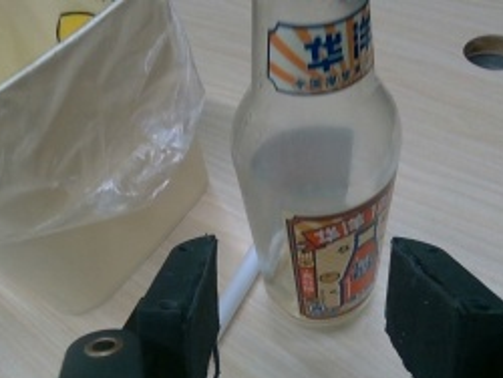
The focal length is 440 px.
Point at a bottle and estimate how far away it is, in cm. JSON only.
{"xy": [316, 131], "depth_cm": 13.2}
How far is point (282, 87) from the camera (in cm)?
12.5
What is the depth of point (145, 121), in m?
0.223
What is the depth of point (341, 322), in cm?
23.1
